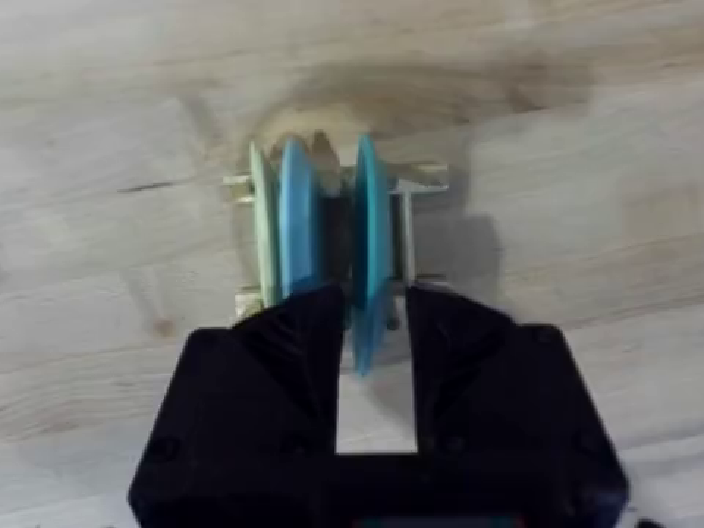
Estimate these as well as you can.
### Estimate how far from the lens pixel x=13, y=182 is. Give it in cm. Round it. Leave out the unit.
32

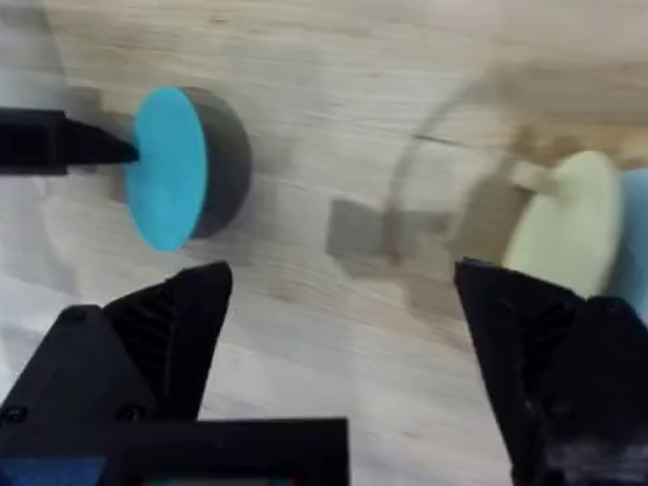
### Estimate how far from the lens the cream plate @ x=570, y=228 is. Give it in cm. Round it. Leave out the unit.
23

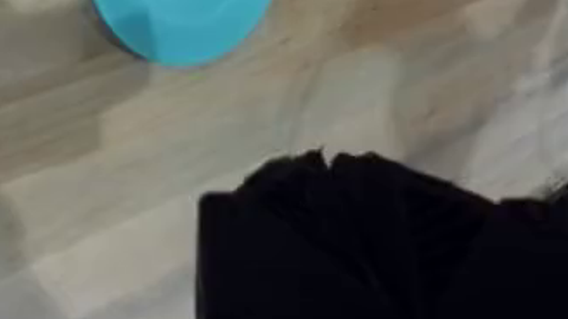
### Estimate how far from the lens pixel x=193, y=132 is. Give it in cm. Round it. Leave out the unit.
34

